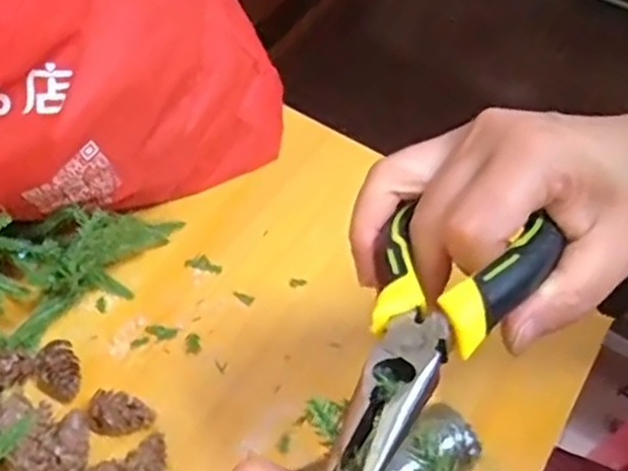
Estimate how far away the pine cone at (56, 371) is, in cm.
41.1
